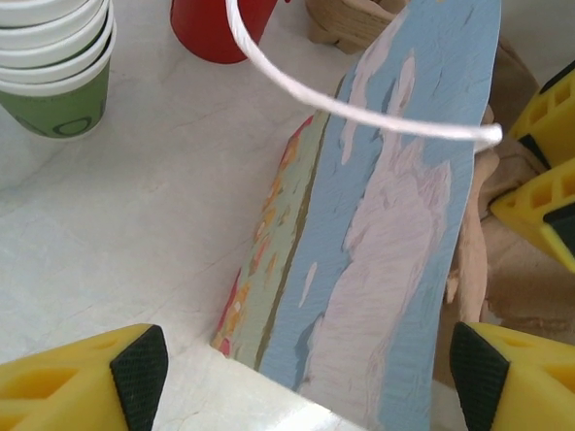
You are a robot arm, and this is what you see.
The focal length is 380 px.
- remaining TCP advance to the red cup: 30cm
- gripper-frame vertical shift to the red cup: up 7cm
- the red cup left-right relation to gripper: left
